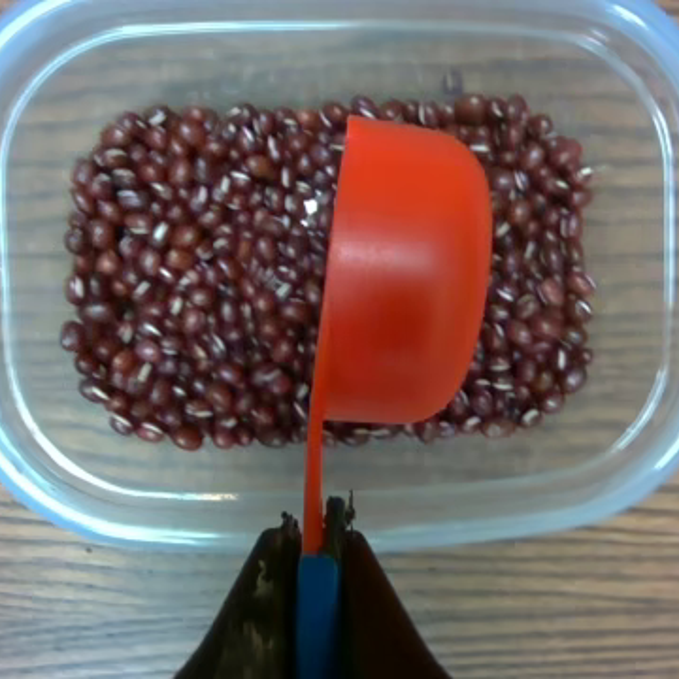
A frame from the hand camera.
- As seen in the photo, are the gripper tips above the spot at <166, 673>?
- yes
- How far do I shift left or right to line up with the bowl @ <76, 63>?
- left 0.078 m
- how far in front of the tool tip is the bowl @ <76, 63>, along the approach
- approx. 0.132 m
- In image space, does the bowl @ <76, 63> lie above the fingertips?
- yes
